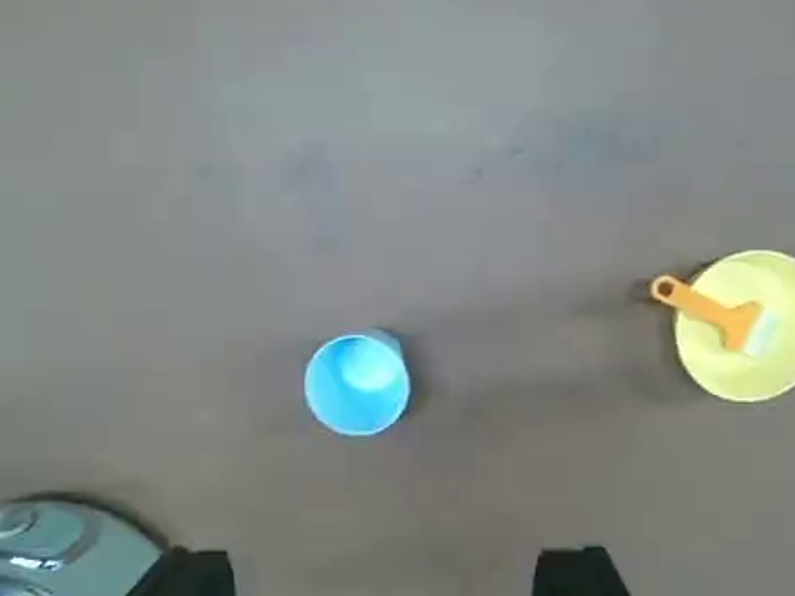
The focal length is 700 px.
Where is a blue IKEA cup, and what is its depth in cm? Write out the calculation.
Pixel: (359, 374)
Opposite edges: (307, 398), (407, 371)
Apparent span = √((407 − 307)² + (398 − 371)²) = 104 px
True span ≈ 8.6 cm
Depth = focal length × true span ÷ apparent span = 700 × 8.6 ÷ 104 = 57.9 cm
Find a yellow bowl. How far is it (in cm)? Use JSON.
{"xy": [777, 281], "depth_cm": 56.1}
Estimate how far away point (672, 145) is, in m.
0.555
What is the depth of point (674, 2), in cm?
53.3
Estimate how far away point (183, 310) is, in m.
0.588
